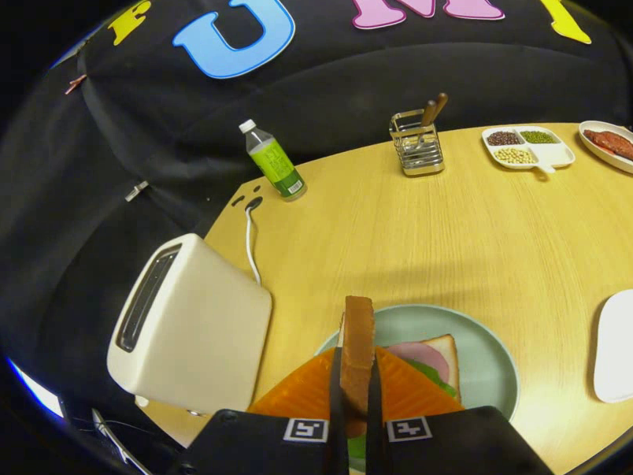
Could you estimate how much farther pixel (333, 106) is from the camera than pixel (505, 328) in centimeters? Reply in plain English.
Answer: Around 37.7 cm, I think.
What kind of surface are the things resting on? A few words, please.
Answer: A light wooden tabletop
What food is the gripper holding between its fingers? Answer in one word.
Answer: Bread
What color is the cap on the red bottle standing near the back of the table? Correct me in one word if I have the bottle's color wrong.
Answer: Green
